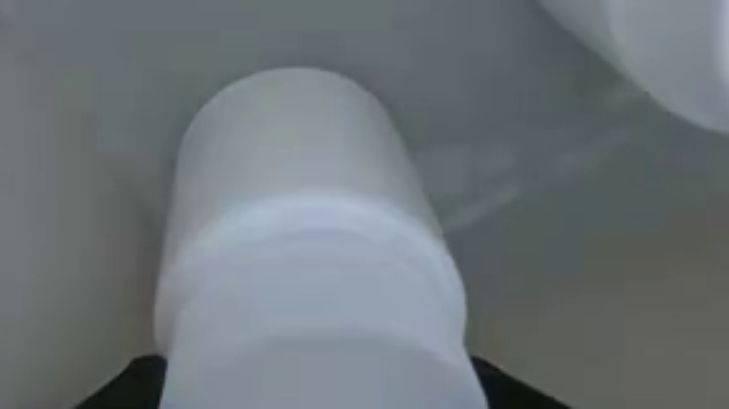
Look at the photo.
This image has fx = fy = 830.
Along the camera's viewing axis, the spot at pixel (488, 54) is 14.4 cm out.
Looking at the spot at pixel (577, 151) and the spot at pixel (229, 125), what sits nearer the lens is the spot at pixel (229, 125).
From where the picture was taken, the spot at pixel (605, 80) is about 14.7 cm away.
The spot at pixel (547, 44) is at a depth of 14.4 cm.
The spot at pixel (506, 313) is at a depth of 16.6 cm.
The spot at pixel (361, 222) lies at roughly 9.1 cm from the camera.
